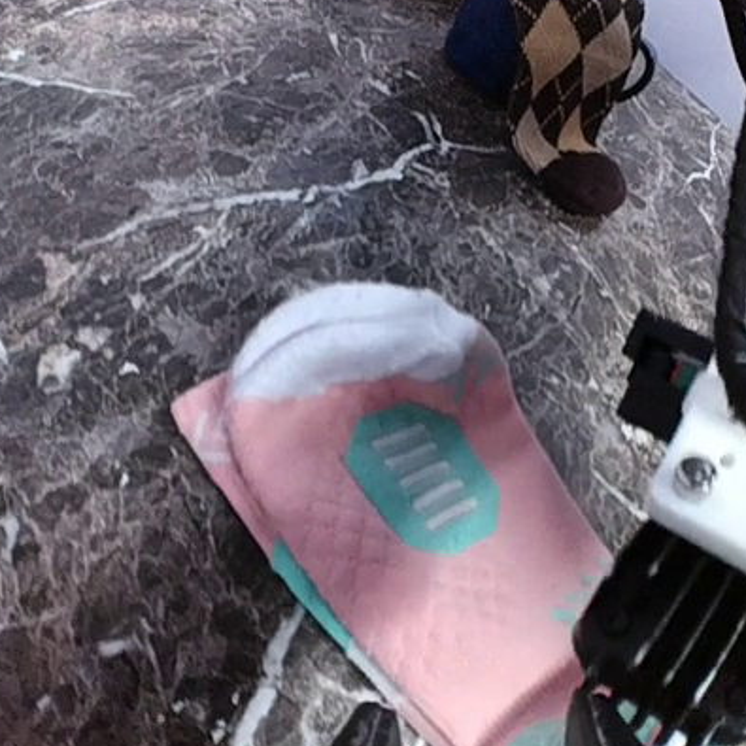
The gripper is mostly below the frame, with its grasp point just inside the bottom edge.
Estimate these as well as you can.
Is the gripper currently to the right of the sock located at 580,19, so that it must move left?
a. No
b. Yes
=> a. No
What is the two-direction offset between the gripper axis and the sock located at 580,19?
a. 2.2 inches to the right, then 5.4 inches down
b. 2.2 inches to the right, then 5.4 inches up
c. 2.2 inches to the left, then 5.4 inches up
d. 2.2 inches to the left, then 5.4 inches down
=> b. 2.2 inches to the right, then 5.4 inches up
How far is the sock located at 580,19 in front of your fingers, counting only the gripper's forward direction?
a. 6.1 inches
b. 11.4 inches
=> b. 11.4 inches
